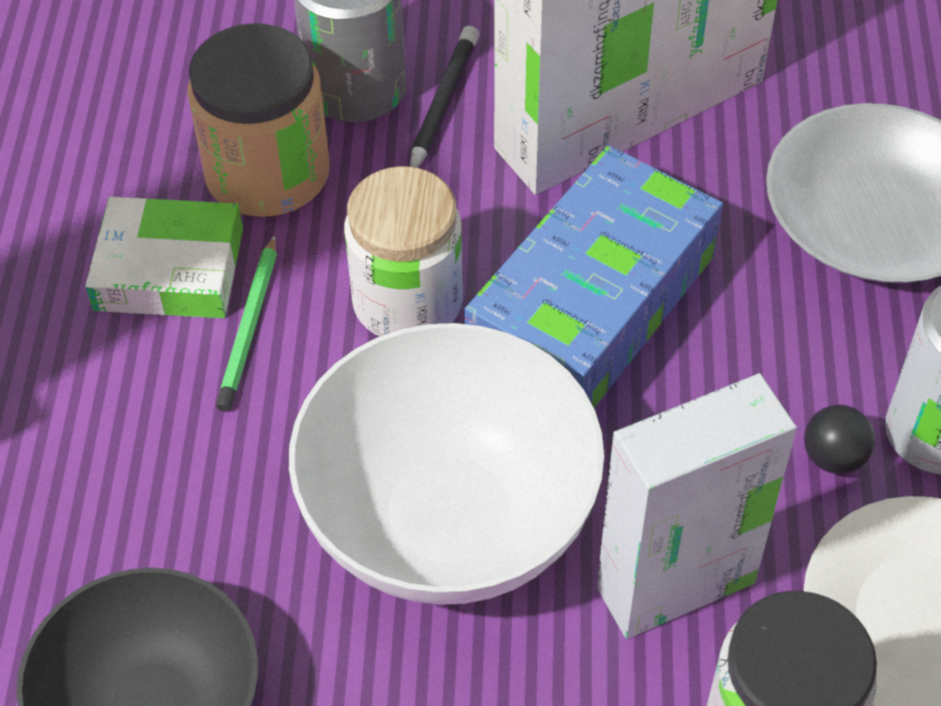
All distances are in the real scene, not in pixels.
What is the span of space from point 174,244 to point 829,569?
0.47 meters

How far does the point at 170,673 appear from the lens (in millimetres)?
990

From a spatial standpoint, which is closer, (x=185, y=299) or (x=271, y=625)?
(x=271, y=625)

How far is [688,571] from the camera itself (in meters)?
0.97

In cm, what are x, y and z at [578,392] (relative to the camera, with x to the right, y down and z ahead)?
(6.4, 2.3, 101.9)

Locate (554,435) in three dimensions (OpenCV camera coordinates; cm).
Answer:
(5.1, 5.0, 104.9)

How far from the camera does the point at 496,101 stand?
118.2 centimetres

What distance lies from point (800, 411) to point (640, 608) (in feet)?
0.65

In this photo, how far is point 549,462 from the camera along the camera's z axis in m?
1.05

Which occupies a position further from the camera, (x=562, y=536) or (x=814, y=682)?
(x=562, y=536)

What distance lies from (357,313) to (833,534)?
0.34 metres

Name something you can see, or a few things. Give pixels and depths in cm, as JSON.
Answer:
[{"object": "box", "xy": [165, 257], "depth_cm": 113.5}, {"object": "ball", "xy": [839, 438], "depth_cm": 103.6}]

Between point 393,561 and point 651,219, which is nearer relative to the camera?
point 393,561

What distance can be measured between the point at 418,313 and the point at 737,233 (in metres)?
0.24

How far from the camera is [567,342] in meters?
1.06

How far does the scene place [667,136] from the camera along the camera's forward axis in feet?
4.04

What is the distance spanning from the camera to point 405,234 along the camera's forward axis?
105.2 cm

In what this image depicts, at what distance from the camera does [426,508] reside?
1.05 meters
